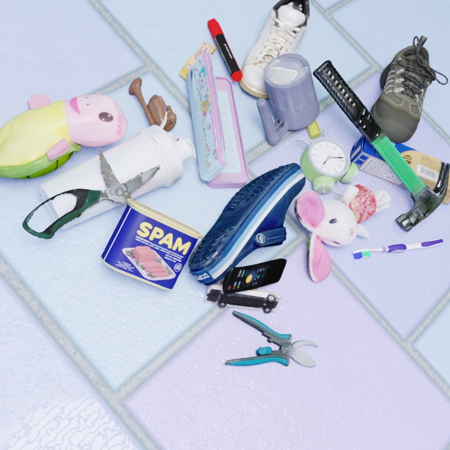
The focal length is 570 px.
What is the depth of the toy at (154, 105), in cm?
94.0
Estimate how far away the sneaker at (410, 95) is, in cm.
104.7
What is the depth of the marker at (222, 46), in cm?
103.3
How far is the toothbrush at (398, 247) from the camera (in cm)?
99.4
